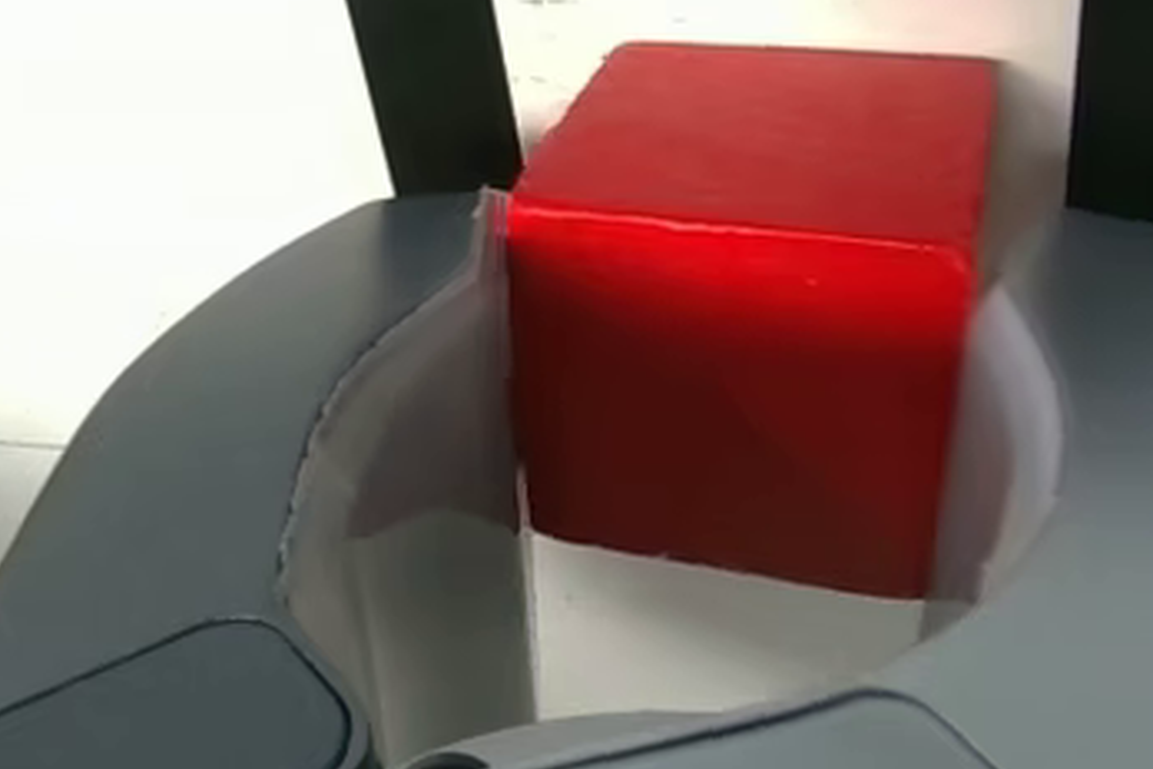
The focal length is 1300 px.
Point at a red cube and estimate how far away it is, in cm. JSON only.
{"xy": [740, 223], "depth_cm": 11.0}
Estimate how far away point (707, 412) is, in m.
0.119
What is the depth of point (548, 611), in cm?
20.6
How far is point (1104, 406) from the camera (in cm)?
8.3
